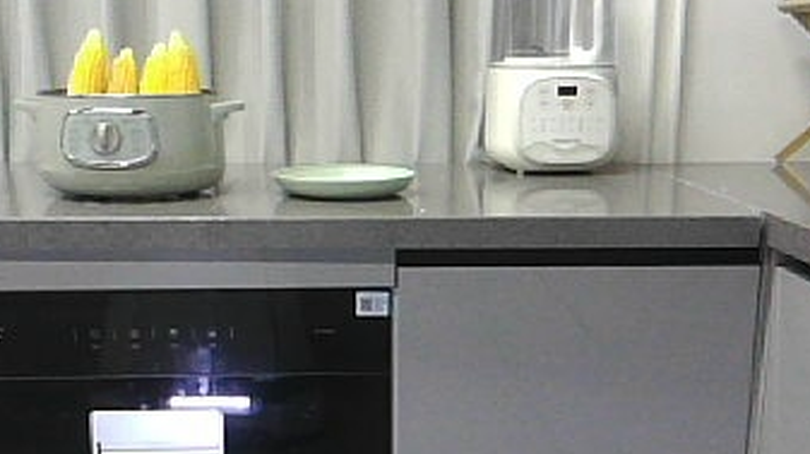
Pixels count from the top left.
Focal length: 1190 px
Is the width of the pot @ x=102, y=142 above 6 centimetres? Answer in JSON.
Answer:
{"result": true}
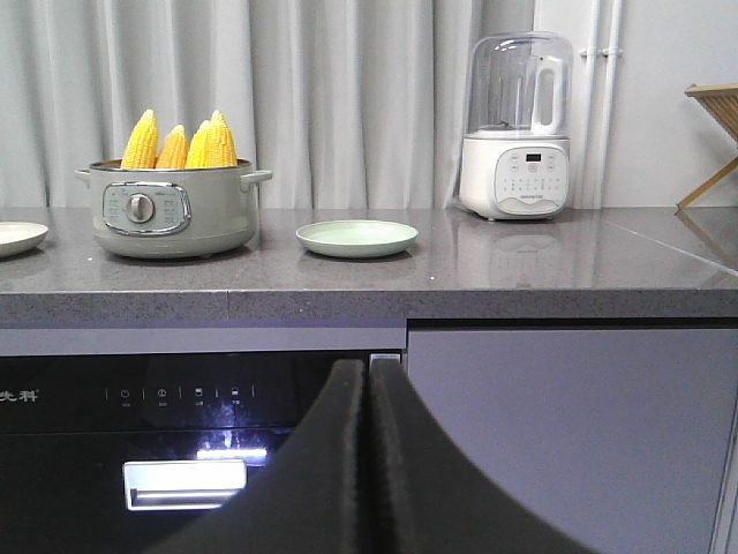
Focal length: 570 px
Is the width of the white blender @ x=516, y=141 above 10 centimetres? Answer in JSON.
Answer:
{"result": true}
